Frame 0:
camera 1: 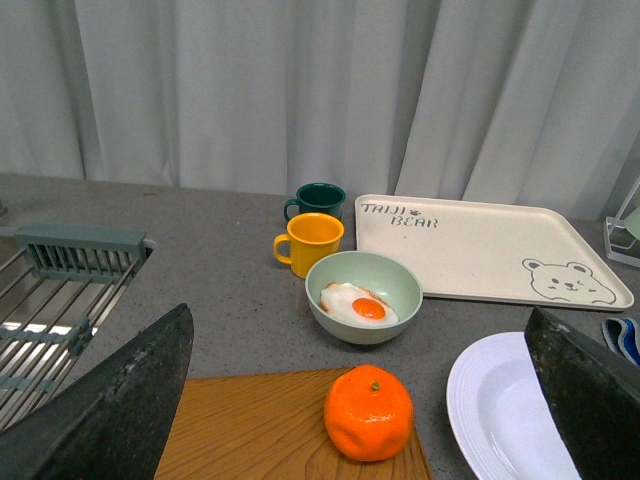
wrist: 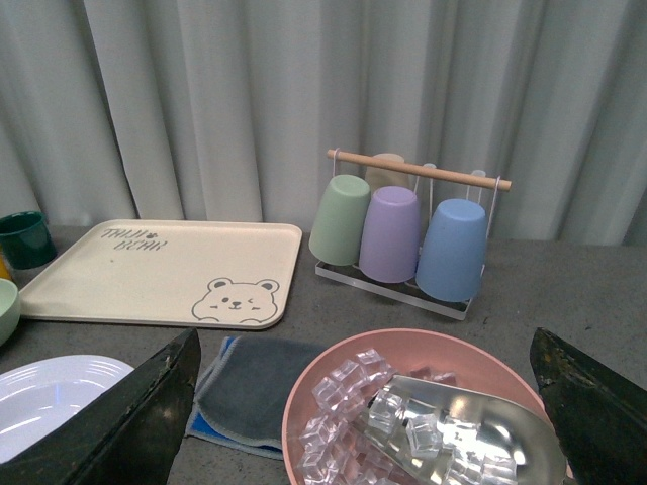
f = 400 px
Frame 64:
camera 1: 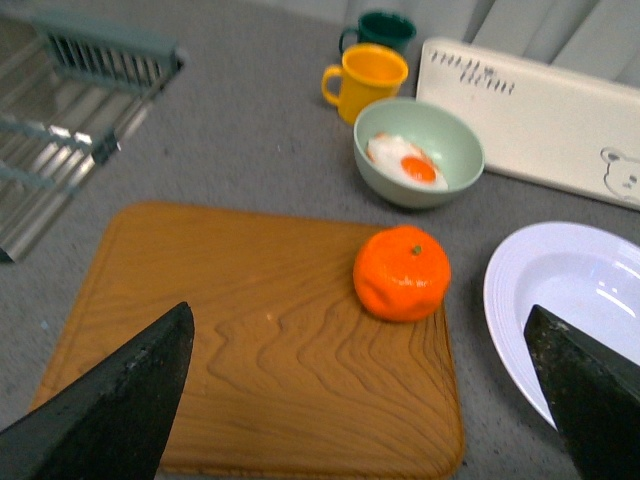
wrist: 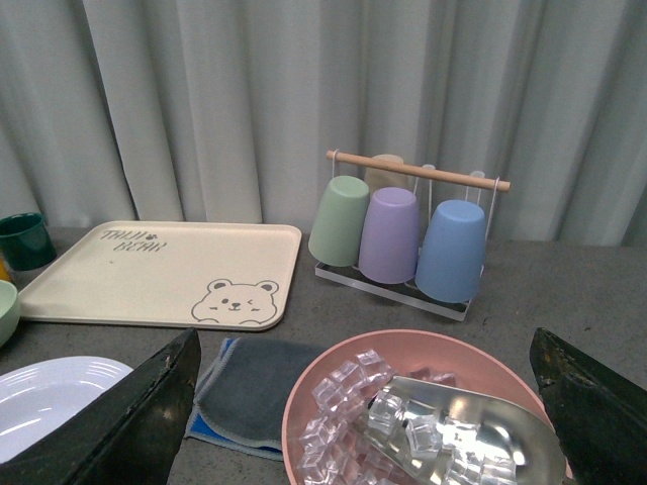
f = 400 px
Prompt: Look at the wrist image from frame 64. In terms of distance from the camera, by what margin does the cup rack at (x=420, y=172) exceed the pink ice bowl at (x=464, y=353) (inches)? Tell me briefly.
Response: By about 7.5 in.

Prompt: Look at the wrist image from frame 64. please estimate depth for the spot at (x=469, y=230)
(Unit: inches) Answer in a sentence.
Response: That's 17.3 in.

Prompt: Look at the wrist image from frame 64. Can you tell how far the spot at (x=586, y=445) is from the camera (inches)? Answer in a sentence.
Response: That's 3.2 in.

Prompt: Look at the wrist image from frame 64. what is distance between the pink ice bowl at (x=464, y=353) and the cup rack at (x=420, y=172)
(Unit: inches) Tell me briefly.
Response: Close to 10.7 in.

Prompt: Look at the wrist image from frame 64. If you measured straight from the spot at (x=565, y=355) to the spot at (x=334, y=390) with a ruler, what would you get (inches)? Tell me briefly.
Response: About 10.9 in.

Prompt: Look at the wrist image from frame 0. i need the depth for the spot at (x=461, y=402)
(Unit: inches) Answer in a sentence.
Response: I'd say 12.4 in.

